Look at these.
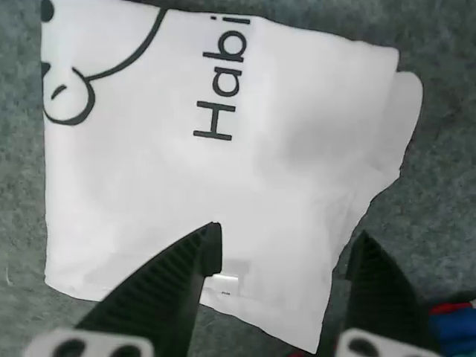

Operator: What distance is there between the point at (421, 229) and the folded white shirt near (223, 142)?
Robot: 12.9 cm
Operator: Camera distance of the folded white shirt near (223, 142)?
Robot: 17.6 cm
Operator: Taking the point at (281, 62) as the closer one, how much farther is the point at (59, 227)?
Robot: 3.0 cm
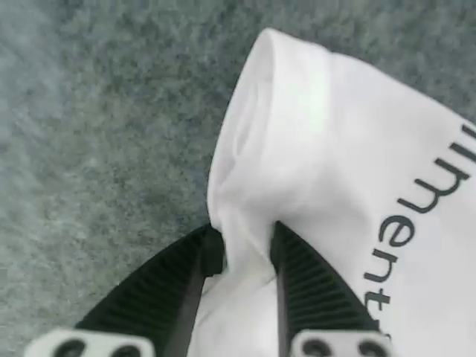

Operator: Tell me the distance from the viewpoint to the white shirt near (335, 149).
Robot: 10.0 cm
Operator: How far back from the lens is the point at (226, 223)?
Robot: 10.9 cm
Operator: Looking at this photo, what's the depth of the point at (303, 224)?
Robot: 11.2 cm
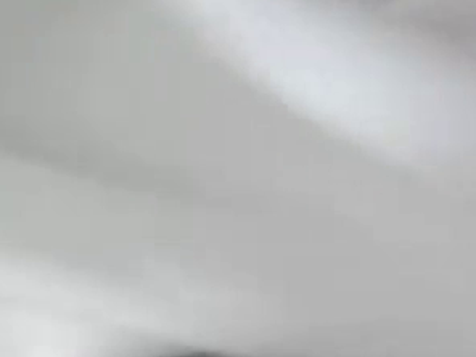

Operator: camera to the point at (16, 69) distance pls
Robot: 9.5 cm
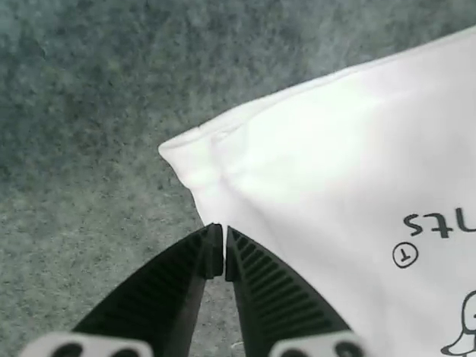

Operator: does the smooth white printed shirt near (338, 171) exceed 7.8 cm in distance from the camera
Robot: Yes
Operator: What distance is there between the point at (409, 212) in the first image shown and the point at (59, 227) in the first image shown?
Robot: 20.2 cm
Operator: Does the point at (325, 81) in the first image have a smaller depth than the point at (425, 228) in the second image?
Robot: No
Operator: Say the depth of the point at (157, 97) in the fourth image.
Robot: 12.7 cm
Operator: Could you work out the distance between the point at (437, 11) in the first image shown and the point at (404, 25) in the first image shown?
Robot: 1.7 cm
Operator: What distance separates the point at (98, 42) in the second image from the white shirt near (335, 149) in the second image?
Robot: 7.2 cm
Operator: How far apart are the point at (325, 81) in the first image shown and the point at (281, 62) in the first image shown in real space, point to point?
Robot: 2.3 cm
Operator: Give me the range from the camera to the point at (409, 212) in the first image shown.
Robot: 19.7 cm
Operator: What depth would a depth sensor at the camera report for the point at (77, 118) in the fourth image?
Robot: 13.3 cm
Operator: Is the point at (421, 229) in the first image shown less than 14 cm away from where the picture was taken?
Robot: No
